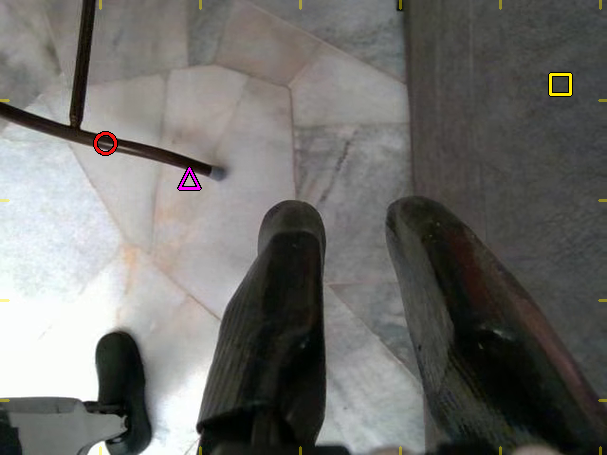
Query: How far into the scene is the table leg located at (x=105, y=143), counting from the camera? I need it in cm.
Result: 58.0 cm.
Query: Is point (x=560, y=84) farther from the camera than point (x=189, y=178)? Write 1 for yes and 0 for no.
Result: 0
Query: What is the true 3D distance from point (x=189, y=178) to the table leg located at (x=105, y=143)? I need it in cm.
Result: 14.9 cm.
